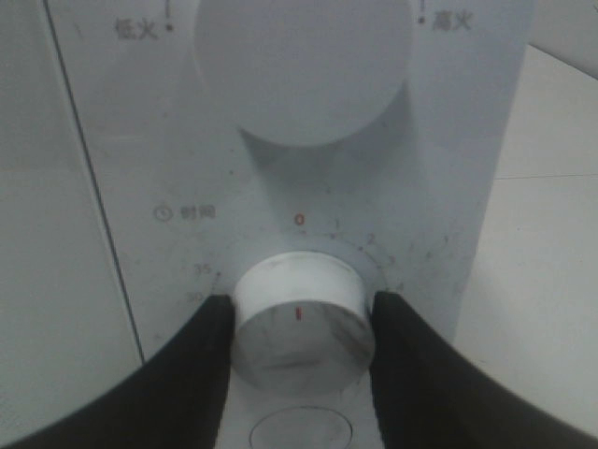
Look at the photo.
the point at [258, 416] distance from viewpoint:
15.6 cm
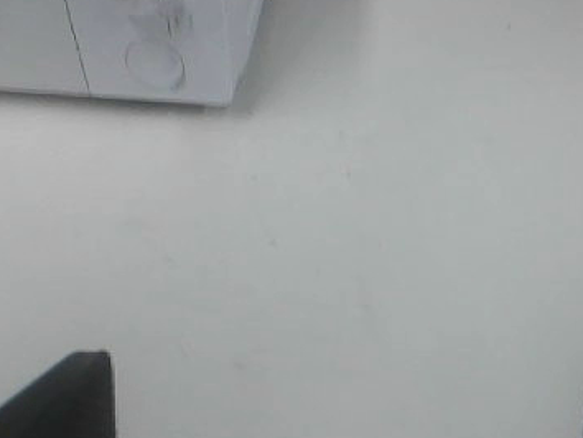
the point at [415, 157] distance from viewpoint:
52.6 cm
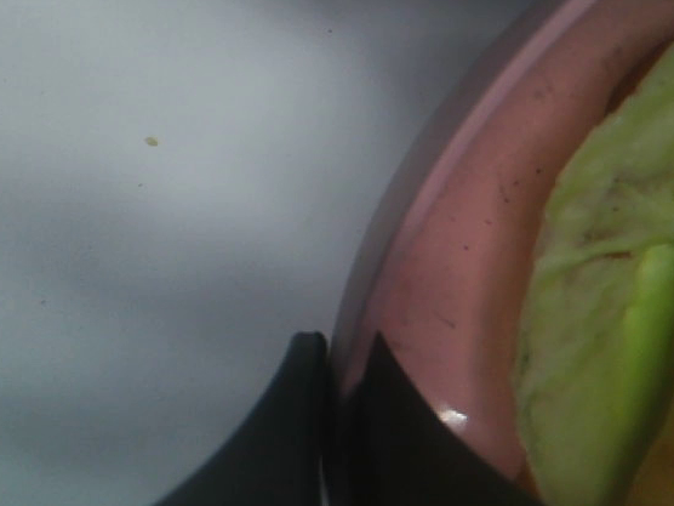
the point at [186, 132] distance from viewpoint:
20.7 cm
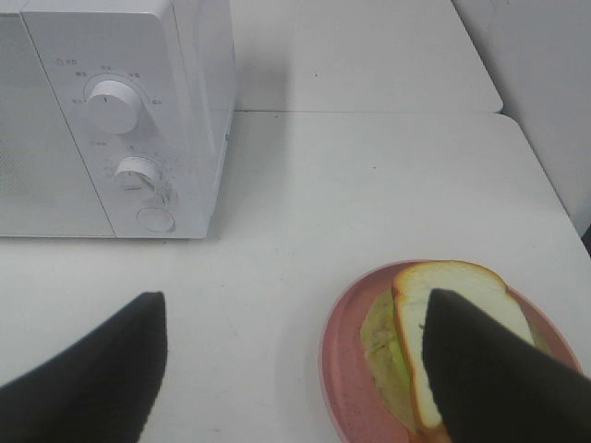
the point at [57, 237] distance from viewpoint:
49.6 cm
